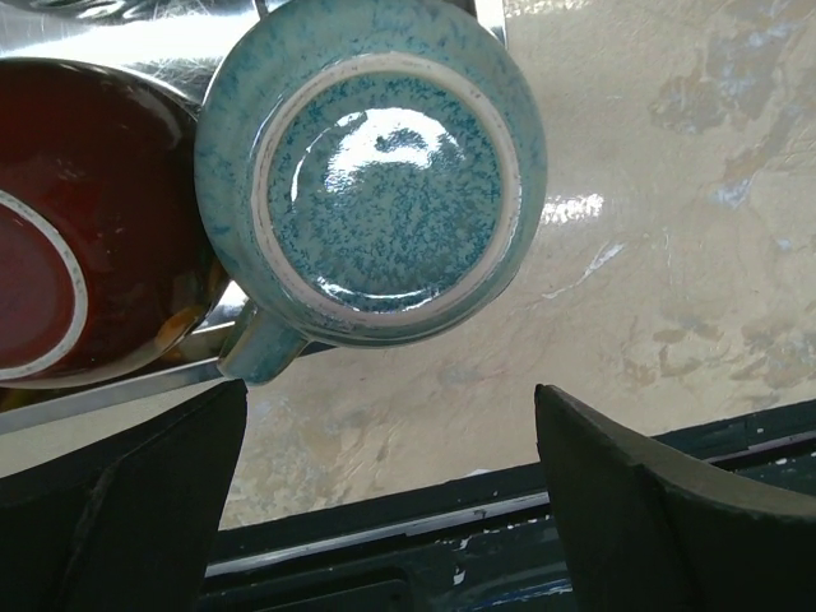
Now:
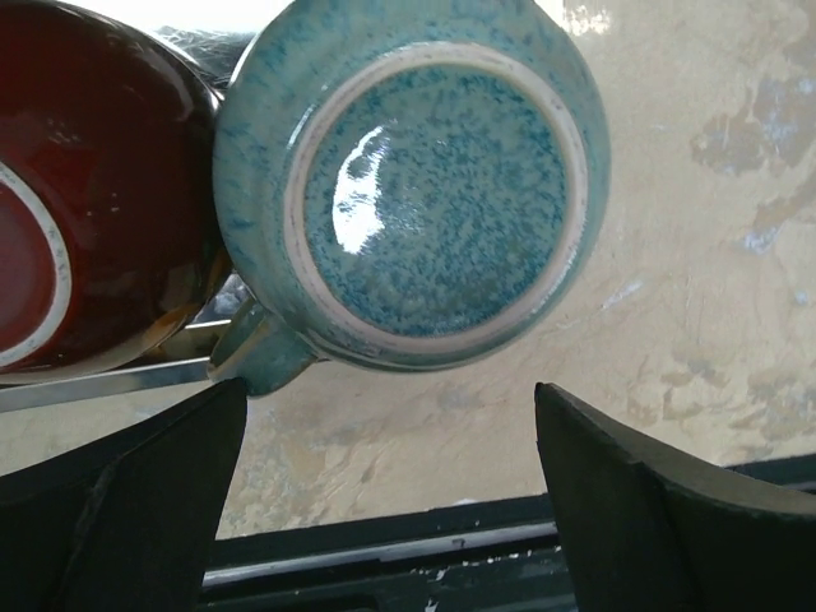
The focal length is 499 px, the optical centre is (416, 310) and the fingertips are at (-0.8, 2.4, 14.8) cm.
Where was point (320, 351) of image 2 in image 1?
[307, 334]
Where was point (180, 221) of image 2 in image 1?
[176, 234]
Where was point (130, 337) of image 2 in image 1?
[147, 340]
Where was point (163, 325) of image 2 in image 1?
[174, 327]
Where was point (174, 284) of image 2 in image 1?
[179, 290]
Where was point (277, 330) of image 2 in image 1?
[267, 320]
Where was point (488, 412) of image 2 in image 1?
[489, 384]
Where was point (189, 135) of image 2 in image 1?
[176, 160]
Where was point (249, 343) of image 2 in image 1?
[245, 335]
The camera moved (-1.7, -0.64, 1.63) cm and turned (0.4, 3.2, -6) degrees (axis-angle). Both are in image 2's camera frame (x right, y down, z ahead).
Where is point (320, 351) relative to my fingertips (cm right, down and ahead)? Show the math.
In image 1: (307, 334)
Lens distortion: small
Corrected for the turn = (307, 334) rotated by (-0.4, -3.2, 6) degrees = (275, 325)
Parallax in x = 275 - 320 = -45 px
Pixels from centre = 275 - 416 = -141 px
Depth = (focal length · move right - pixels from centre · move ahead) / parallax = (499 · (-1.7) - (-141) · 1.63) / (-45) = (-848.3 - (-229.83)) / (-45) = -618.47 / (-45) = 13.7 cm
Right of the camera = (x - centre x) · depth / focal length = (320 - 416) · 13.7 / 499 = -2.6 cm
Down from the camera = (y - centre y) · depth / focal length = (351 - 310) · 13.7 / 499 = 1.1 cm
From the fingertips = (right, down, depth) - fingertips = (-2.6, 1.1, 13.7) - (-0.8, 2.4, 14.8) = (-1.8, -1.3, -1.1) cm
If I closed now, would that point be between the fingertips? maybe
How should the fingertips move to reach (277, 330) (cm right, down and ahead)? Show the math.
In image 1: (267, 320)
Lens distortion: small
Corrected for the turn = (267, 320) rotated by (-0.4, -3.2, 6) degrees = (236, 306)
Parallax in x = 236 - 277 = -41 px
Pixels from centre = 236 - 416 = -180 px
Depth = (focal length · move right - pixels from centre · move ahead) / parallax = (499 · (-1.7) - (-180) · 1.63) / (-41) = (-848.3 - (-293.4)) / (-41) = -554.9 / (-41) = 13.5 cm
Right of the camera = (x - centre x) · depth / focal length = (277 - 416) · 13.5 / 499 = -3.8 cm
Down from the camera = (y - centre y) · depth / focal length = (330 - 310) · 13.5 / 499 = 0.5 cm
From the fingertips = (right, down, depth) - fingertips = (-3.8, 0.5, 13.5) - (-0.8, 2.4, 14.8) = (-3.0, -1.9, -1.3) cm
If I closed now, would that point be between the fingertips? no
